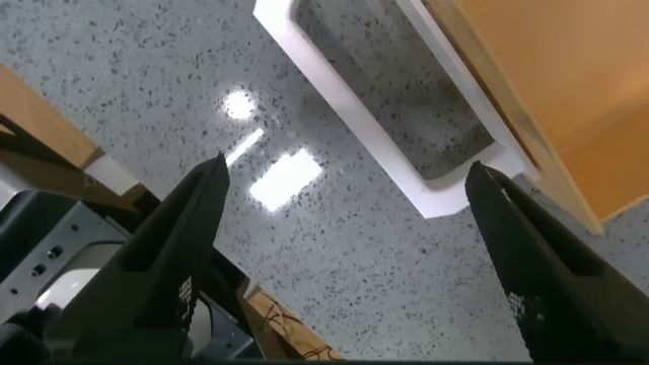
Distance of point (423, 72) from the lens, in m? Its depth is about 0.180 m.
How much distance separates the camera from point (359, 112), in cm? Depth: 15.7 cm.
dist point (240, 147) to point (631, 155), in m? Roughly 0.203 m.
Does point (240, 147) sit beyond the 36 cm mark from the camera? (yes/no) no
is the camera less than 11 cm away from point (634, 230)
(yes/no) no
